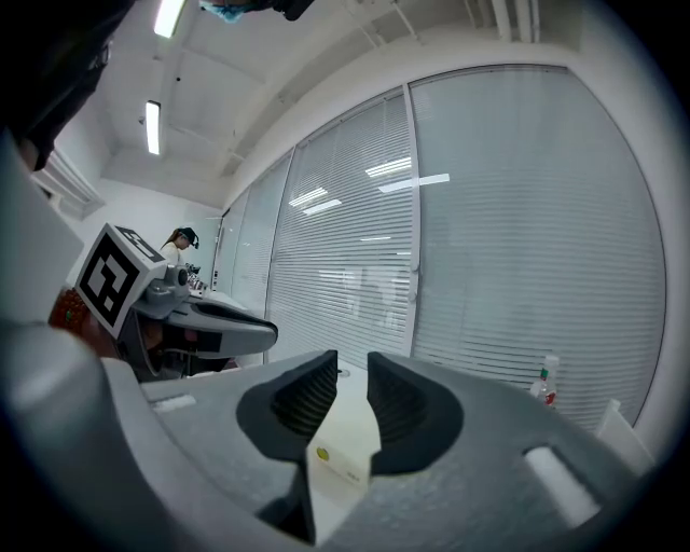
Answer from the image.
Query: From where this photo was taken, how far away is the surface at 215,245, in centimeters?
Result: 305.5 centimeters.
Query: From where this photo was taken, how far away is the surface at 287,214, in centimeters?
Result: 121.1 centimeters.
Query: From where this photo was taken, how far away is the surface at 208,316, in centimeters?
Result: 11.6 centimeters.
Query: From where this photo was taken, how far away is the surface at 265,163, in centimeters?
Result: 180.2 centimeters.
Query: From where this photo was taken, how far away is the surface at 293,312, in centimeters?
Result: 99.1 centimeters.
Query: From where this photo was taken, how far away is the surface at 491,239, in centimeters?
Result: 43.8 centimeters.
